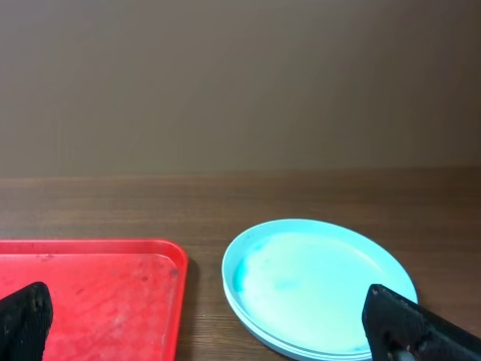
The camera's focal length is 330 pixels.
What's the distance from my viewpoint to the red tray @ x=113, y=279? ~36.9 cm
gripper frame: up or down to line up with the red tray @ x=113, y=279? down
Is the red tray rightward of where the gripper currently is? no
